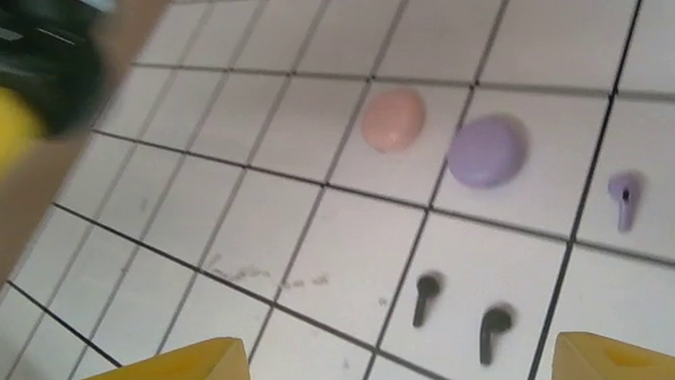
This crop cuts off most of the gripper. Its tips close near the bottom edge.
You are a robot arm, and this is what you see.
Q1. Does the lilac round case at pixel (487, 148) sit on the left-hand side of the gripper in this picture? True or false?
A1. False.

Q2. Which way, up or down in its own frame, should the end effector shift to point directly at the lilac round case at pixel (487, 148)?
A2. down

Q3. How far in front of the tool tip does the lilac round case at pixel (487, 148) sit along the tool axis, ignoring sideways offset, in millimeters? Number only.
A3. 243

